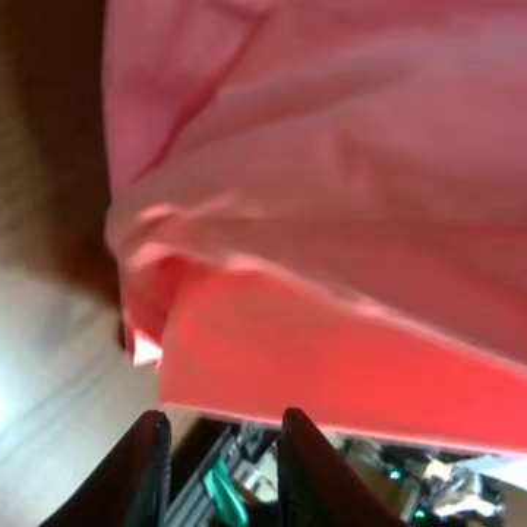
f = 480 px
- Which direction along each gripper axis, and how far, to get the fingertips on the pink cloth at (394, 227)? Use a full sentence.
- In the end effector's own frame, reaching the pink cloth at (394, 227) takes a move of 58mm to the right, 16mm up and 70mm forward.
